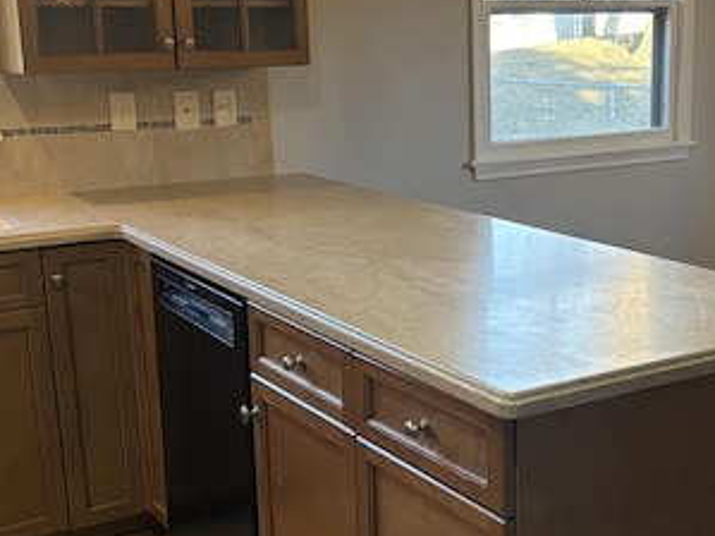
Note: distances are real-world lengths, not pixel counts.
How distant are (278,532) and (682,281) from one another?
98 cm

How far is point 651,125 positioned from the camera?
465 centimetres

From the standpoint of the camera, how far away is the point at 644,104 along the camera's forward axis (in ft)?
15.2

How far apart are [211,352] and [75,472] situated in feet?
2.51

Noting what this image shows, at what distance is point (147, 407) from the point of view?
10.3 ft

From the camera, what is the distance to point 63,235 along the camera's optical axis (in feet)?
9.80

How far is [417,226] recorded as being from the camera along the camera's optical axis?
2.82 metres

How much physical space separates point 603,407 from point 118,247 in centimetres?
174

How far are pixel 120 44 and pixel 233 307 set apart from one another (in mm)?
1196

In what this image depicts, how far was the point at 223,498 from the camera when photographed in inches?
103

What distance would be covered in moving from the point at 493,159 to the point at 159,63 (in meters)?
1.41

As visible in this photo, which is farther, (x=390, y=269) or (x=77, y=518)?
(x=77, y=518)

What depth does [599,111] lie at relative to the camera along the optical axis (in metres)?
4.52

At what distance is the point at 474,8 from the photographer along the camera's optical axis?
13.4 feet

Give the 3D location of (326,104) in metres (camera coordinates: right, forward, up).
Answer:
(-0.10, 3.90, 0.56)

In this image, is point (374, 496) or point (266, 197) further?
point (266, 197)

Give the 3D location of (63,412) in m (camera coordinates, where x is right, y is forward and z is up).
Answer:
(-0.77, 3.09, -0.38)

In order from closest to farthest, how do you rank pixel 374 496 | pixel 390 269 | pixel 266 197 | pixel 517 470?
pixel 517 470 < pixel 374 496 < pixel 390 269 < pixel 266 197

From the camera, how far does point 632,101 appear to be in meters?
4.60

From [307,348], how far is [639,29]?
9.70ft

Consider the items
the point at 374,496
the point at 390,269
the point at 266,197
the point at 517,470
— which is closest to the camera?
the point at 517,470

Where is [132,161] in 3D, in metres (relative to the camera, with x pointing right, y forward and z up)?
(-0.70, 3.66, 0.33)

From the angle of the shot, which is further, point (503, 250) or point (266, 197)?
point (266, 197)
